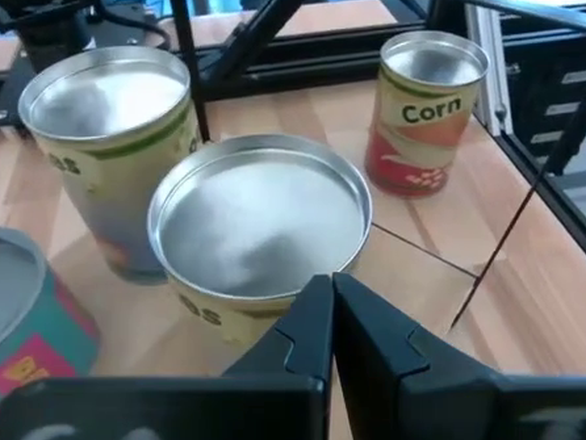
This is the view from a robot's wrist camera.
1. If a cloth were dragged sideways across the view toward the left, which would be the final one it met, the green-spotted can located at [108, 117] or the tall corn can located at [432, 70]? Answer in JSON.
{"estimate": "the green-spotted can"}
2. After a top-bottom mirror of this image, would the tall corn can located at [432, 70] sit in the right or left half? Answer in JSON.
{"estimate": "right"}
3. If pixel size alone were used to judge real size, would that method underestimate or overestimate the tall corn can located at [432, 70] relative to the green-spotted can located at [108, 117]? Answer in JSON.
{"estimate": "underestimate"}
